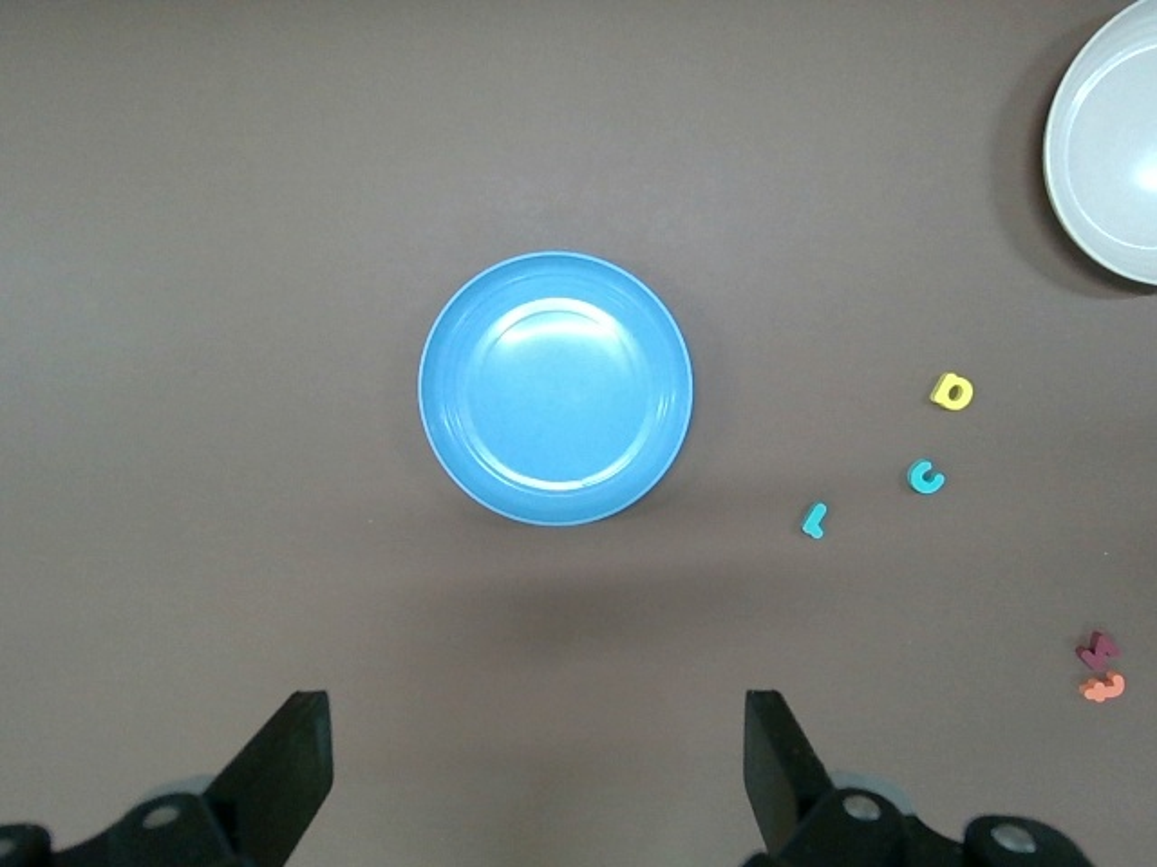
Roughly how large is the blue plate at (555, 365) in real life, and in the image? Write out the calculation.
Physical size ≈ 19.8 cm
Edge pixels: (555, 251), (555, 524)
Size in pixels = 524 - 251 = 273 px
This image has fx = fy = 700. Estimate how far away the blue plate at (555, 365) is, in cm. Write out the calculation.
Distance = focal length * physical size / size in pixels = 700 * 19.8 / 273 = 50.8 cm
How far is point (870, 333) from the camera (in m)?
0.518
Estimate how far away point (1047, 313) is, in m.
0.513
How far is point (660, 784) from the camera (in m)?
0.566
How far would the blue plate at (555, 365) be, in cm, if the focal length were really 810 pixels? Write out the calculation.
Distance = focal length * physical size / size in pixels = 810 * 19.8 / 273 = 58.7 cm
